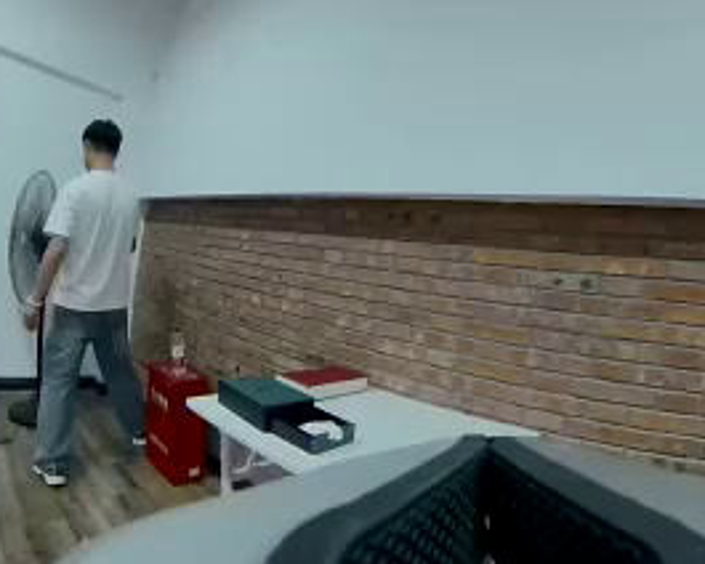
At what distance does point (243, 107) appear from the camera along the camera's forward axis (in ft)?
6.488

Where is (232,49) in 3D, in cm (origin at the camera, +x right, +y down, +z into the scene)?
(-75.6, -131.4, 217.9)

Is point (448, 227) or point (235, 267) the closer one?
point (448, 227)

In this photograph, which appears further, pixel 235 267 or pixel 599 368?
pixel 235 267

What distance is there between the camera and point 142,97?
2.886 m

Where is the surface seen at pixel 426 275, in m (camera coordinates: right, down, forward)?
(0.247, -0.021, 1.339)

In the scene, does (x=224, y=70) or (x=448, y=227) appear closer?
(x=448, y=227)

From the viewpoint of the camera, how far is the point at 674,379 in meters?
0.801

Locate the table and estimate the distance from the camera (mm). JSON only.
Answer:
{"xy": [397, 419], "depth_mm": 1147}

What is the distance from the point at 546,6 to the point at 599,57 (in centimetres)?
27.4

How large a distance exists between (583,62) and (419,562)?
1.220m

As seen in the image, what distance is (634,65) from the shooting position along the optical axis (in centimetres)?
79.2

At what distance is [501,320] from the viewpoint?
1.147m

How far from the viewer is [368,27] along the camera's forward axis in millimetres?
1461

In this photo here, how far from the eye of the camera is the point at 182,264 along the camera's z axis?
251.3 cm

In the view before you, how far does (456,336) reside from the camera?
1248 mm

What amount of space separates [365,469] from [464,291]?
47.29 inches

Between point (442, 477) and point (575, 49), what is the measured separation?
123.7 centimetres
